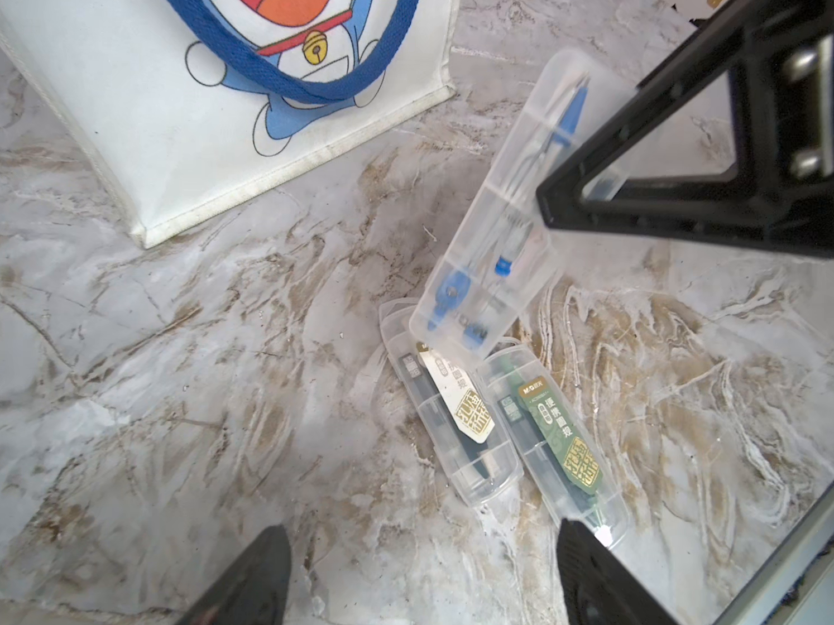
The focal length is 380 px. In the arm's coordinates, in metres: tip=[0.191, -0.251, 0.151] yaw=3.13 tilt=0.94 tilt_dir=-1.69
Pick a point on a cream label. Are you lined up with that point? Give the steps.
Cream label: pixel (472, 410)
Going straight down, the gripper lands at: (394, 535)
Error right in the image ≈ 0.046 m
Error up in the image ≈ 0.066 m
Image right, in the arm's axes = (cos(yaw), sin(yaw)) = (cos(3.13), sin(3.13)) = (-1.000, 0.012)
Image up, in the arm's axes = (-sin(yaw), cos(yaw)) = (-0.012, -1.000)
Move = error right × image right + error up × image up = 0.046 × (-1.000, 0.012) + 0.066 × (-0.012, -1.000) = (-0.047, -0.065) m
Goal = tip + move = (0.191, -0.251) + (-0.047, -0.065) = (0.144, -0.316) m
Length of the move = √((-0.047)² + (-0.065)²) = 0.080 m
Lined up (within 0.02 m)? 0.080 ≥ 0.02, so no
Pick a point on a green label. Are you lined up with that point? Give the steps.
Green label: pixel (552, 440)
Going straight down, the gripper lands at: (394, 535)
Error right in the image ≈ 0.096 m
Error up in the image ≈ 0.049 m
Image right, in the arm's axes = (cos(yaw), sin(yaw)) = (cos(3.13), sin(3.13)) = (-1.000, 0.012)
Image up, in the arm's axes = (-sin(yaw), cos(yaw)) = (-0.012, -1.000)
Move = error right × image right + error up × image up = 0.096 × (-1.000, 0.012) + 0.049 × (-0.012, -1.000) = (-0.097, -0.048) m
Goal = tip + move = (0.191, -0.251) + (-0.097, -0.048) = (0.094, -0.299) m
Length of the move = √((-0.097)² + (-0.048)²) = 0.108 m
Lined up (within 0.02 m)? 0.108 ≥ 0.02, so no
